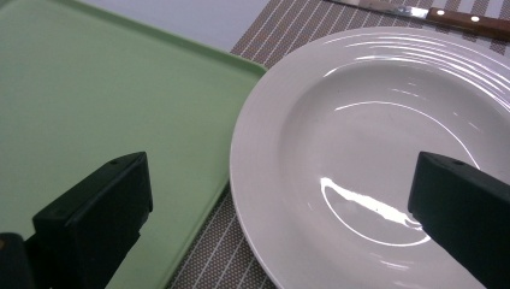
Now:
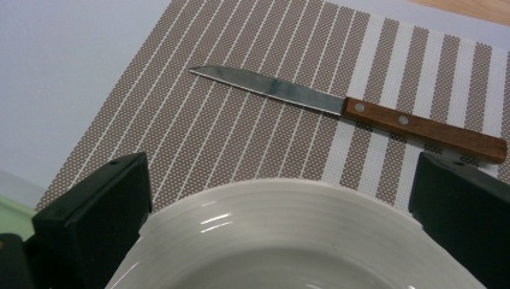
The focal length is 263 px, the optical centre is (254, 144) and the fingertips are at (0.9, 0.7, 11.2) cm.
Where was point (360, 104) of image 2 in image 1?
[441, 10]
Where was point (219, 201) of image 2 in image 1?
[340, 39]
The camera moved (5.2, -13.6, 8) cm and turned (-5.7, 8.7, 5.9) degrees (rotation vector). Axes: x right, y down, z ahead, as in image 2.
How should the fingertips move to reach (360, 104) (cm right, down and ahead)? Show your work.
Same point in image 1: (441, 10)
Lens distortion: small
With the camera's turn undone = (441, 10) rotated by (5.7, -8.7, -5.9) degrees = (380, -27)
Disparity in y = -27 - 104 = -131 px
Pixels from centre = -27 - 144 = -171 px
Depth = (focal length · move down - pixels from centre · move ahead) / disparity = (263 · (-13.6) - (-171) · 8) / (-131) = (-3576.8 - (-1368)) / (-131) = -2208.8 / (-131) = 16.9 cm
Right of the camera = (x - centre x) · depth / focal length = (360 - 254) · 16.9 / 263 = 6.8 cm
Down from the camera = (y - centre y) · depth / focal length = (104 - 144) · 16.9 / 263 = -2.6 cm
From the fingertips = (right, down, depth) - fingertips = (6.8, -2.6, 16.9) - (0.9, 0.7, 11.2) = (5.9, -3.3, 5.7) cm
Would closing now pinch that exact spot? no
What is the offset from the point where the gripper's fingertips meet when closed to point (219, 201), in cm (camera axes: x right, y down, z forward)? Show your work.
Same point in image 1: (340, 39)
Lens distortion: small
With the camera's turn undone = (340, 39) rotated by (5.7, -8.7, -5.9) degrees = (288, 5)
Disparity in y = 5 - 201 = -196 px
Pixels from centre = 5 - 144 = -139 px
Depth = (focal length · move down - pixels from centre · move ahead) / disparity = (263 · (-13.6) - (-139) · 8) / (-196) = (-3576.8 - (-1112)) / (-196) = -2464.8 / (-196) = 12.6 cm
Right of the camera = (x - centre x) · depth / focal length = (219 - 254) · 12.6 / 263 = -1.7 cm
Down from the camera = (y - centre y) · depth / focal length = (201 - 144) · 12.6 / 263 = 2.7 cm
From the fingertips = (right, down, depth) - fingertips = (-1.7, 2.7, 12.6) - (0.9, 0.7, 11.2) = (-2.6, 2.0, 1.4) cm
Would closing now pinch that exact spot? no
